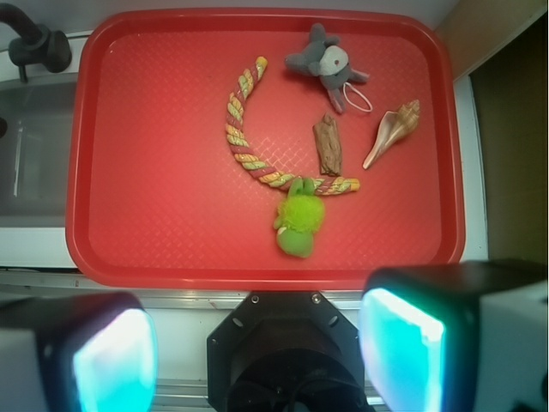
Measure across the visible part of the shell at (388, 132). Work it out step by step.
Actual size ≈ 2.6 cm
Edges: (380, 122), (396, 141)
Size in the image = √((396 - 380)² + (141 - 122)²) = 25 px
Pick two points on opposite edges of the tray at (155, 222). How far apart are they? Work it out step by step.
Actual size ≈ 40.5 cm
Edges: (72, 149), (458, 149)
Size in the image = 458 - 72 = 386 px
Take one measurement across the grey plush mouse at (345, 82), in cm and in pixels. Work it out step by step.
Actual size ≈ 9.1 cm
Edges: (306, 47), (369, 103)
Size in the image = √((369 - 306)² + (103 - 47)²) = 84 px
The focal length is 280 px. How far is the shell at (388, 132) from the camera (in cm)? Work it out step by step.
Distance = focal length · actual size / size in the image = 280 · 2.6 / 25 = 29.1 cm
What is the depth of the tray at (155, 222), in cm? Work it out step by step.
Distance = focal length · actual size / size in the image = 280 · 40.5 / 386 = 29.4 cm
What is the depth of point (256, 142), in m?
0.30
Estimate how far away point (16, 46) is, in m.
0.28
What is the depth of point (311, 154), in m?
0.30
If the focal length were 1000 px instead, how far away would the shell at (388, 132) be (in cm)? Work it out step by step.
Distance = focal length · actual size / size in the image = 1000 · 2.6 / 25 = 104.0 cm
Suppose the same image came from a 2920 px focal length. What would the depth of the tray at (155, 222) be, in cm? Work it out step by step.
Distance = focal length · actual size / size in the image = 2920 · 40.5 / 386 = 306.4 cm
